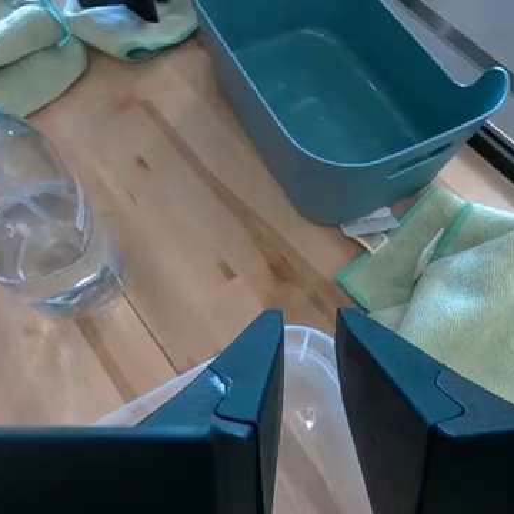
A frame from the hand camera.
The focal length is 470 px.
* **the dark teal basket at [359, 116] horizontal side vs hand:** right
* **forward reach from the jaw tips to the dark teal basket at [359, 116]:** 40.2 cm
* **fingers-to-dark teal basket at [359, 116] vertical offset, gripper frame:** up by 2.1 cm
